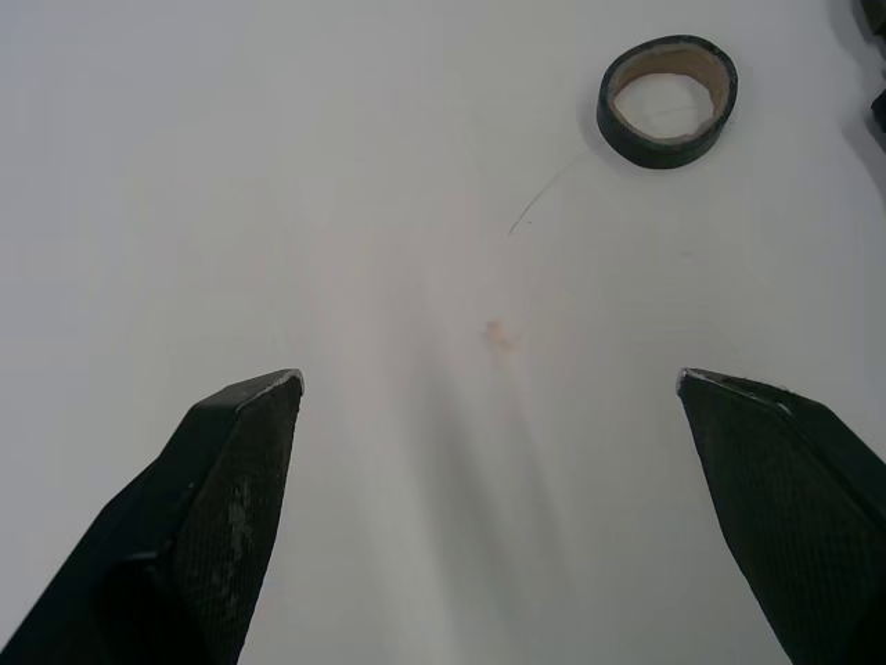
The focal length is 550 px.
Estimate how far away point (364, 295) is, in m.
0.19
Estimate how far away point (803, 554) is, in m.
0.07
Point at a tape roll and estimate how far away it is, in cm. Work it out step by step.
Position in the image: (666, 100)
Edge pixels: (634, 161), (696, 37)
Size in the image = sqrt((696 - 634)^2 + (161 - 37)^2) = 139 px
Physical size ≈ 4.4 cm
Depth = focal length * physical size / size in the image = 550 * 4.4 / 139 = 17.4 cm
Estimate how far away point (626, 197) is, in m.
0.18
